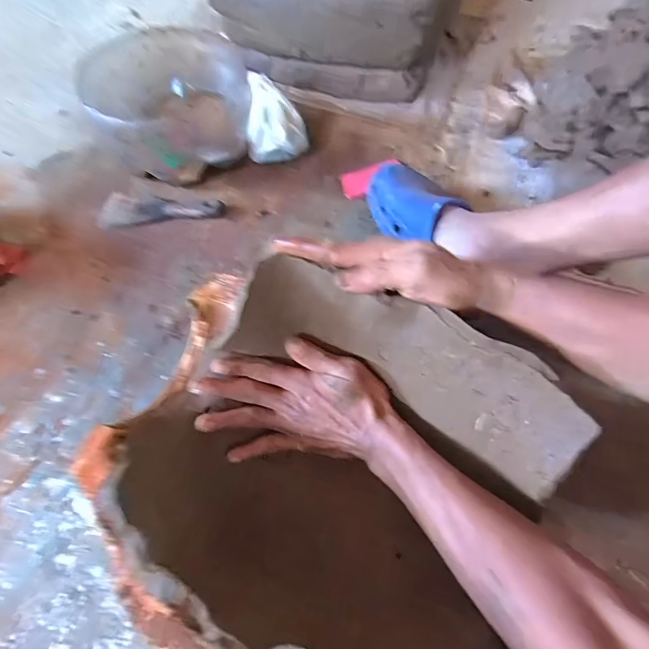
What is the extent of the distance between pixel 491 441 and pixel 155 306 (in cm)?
43.1

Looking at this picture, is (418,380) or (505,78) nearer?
(418,380)

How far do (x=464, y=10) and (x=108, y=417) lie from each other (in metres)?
1.071

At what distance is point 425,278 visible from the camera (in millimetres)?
305

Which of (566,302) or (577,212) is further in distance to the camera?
(577,212)

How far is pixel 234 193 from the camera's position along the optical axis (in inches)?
25.10

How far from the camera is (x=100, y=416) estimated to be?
1.554ft

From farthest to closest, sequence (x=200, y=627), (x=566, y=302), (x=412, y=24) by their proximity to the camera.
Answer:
(x=412, y=24) → (x=566, y=302) → (x=200, y=627)

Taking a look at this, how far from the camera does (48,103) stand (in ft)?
2.471

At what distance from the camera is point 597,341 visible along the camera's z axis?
313mm

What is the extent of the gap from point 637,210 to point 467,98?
0.490 m

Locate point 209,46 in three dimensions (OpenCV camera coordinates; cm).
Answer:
(-18.4, -44.6, 65.4)

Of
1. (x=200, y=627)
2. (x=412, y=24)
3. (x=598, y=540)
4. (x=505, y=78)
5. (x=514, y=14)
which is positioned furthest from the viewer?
(x=514, y=14)

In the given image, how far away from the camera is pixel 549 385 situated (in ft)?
0.967

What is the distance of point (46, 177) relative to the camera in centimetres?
64.5

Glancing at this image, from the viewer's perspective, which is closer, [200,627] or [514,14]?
[200,627]

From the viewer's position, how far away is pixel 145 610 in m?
0.260

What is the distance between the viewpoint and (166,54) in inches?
26.28

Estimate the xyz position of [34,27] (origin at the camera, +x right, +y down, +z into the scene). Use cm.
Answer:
(-63.1, -64.6, 88.6)

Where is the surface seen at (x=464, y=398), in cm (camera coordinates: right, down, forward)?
(11.9, 6.3, 34.6)

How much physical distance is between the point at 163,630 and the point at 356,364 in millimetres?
237

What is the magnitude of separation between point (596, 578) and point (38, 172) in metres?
0.847

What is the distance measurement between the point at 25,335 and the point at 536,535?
0.591m
